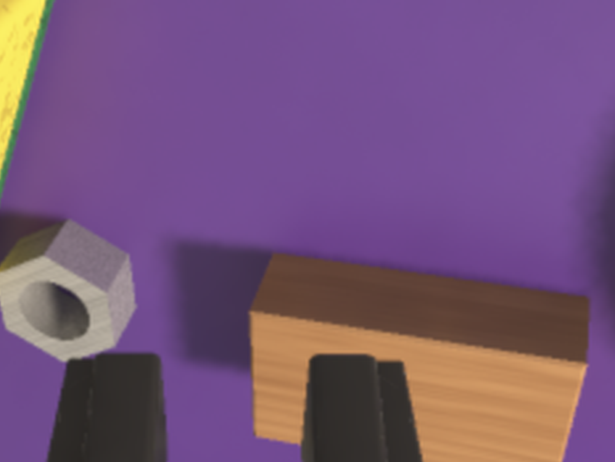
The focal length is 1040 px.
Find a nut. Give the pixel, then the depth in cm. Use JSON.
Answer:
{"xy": [56, 310], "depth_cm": 28.5}

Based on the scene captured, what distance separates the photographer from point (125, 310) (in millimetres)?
278

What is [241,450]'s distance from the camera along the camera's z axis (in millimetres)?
312

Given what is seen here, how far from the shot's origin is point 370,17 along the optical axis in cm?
22.3

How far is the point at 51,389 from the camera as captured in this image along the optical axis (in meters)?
0.316

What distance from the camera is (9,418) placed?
329mm

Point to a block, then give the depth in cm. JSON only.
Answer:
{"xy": [455, 355], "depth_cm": 23.8}

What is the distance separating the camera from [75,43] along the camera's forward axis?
24.2 centimetres

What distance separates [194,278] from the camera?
27.6 centimetres
